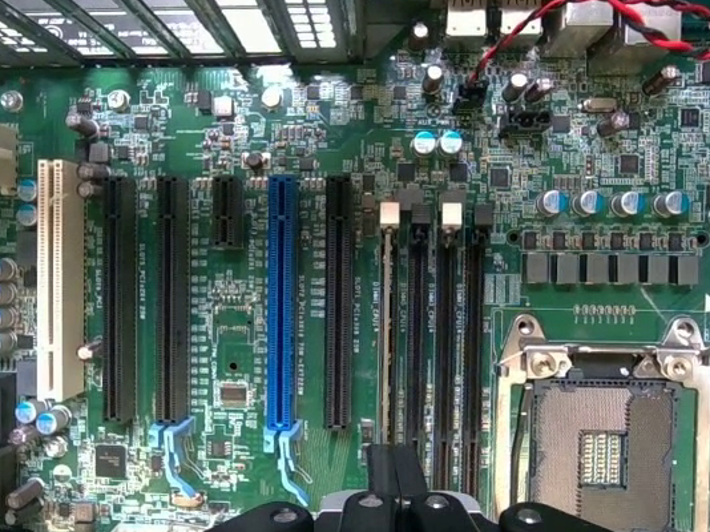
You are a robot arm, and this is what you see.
camera to the ram at pixel (386,339) distance pls 7.5 in
Let me know the depth of the surface at (193,144). 7.7 in
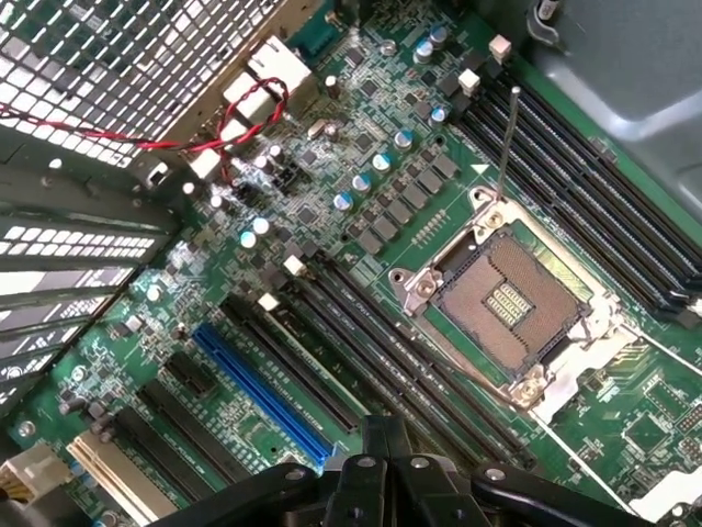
camera to the open processor socket at pixel (507,294) distance pls 8.3 in
Let me know the depth of the surface at (627,245). 8.0 in
